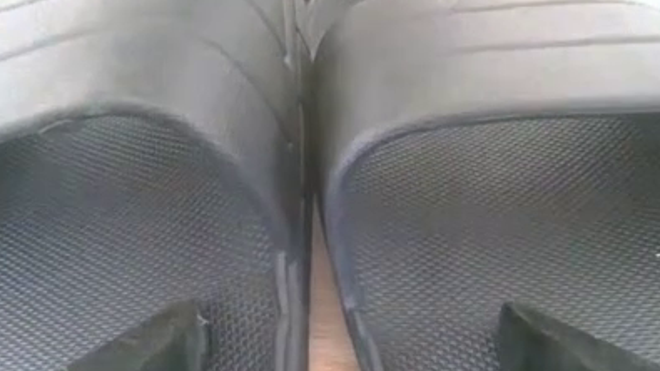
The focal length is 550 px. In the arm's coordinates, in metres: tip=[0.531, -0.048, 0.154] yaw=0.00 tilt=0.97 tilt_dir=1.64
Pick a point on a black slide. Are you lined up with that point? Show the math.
Black slide: at (577, 171)
Going straight down, the gripper lands at: (353, 351)
Gap right in the image ≈ 0.055 m
Gap up in the image ≈ 0.043 m
Image right, in the arm's axes = (cos(yaw), sin(yaw)) = (cos(0.00), sin(0.00)) = (1.000, 0.000)
Image up, in the arm's axes = (-sin(yaw), cos(yaw)) = (0.000, 1.000)
Move = gap right · image right + gap up · image up = 0.055 · (1.000, 0.000) + 0.043 · (0.000, 1.000) = (0.055, 0.043) m
Target = tip + move = (0.531, -0.048) + (0.055, 0.043) = (0.586, -0.005) m
Distance to move = √(0.055² + 0.043²) = 0.070 m
Lined up (within 0.02 m)? 0.070 ≥ 0.02, so no
